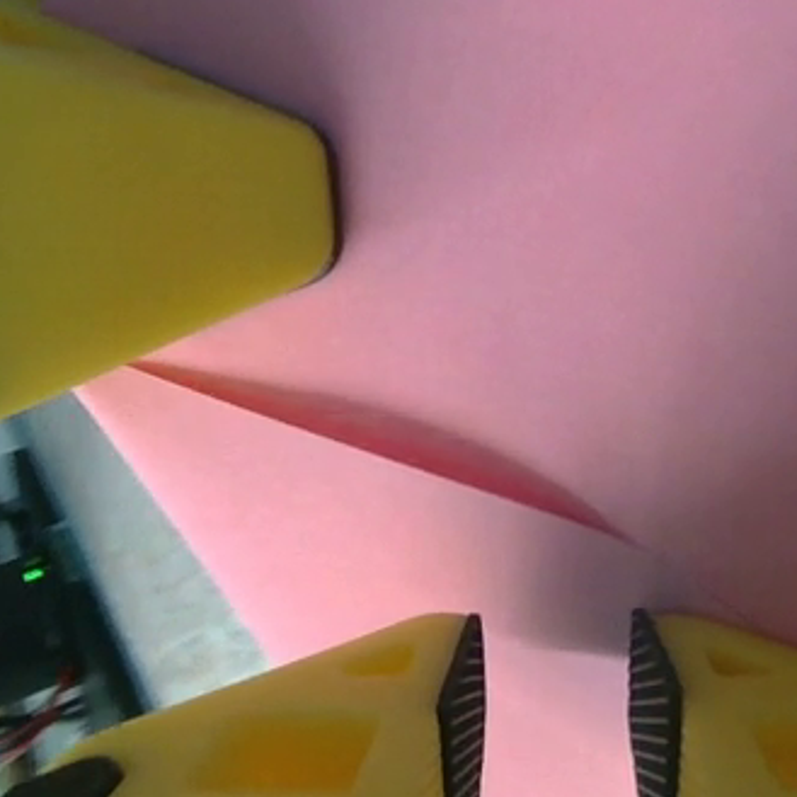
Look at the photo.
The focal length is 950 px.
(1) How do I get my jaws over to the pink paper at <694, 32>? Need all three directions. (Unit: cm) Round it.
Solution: right: 1 centimetre / up: 6 centimetres / forward: 1 centimetre
